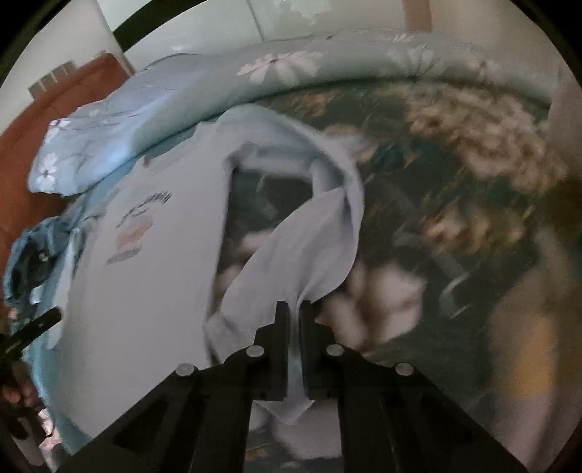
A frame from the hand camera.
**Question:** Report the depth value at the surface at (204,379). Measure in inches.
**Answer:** Roughly 2.5 inches

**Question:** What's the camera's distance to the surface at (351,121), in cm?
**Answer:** Roughly 27.4 centimetres

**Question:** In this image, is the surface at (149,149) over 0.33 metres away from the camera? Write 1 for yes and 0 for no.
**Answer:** 1

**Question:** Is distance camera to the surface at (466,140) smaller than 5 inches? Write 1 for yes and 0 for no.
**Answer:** 0

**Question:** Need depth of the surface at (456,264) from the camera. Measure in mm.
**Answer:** Roughly 132 millimetres

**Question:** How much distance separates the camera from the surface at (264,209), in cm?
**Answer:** Roughly 21.3 centimetres

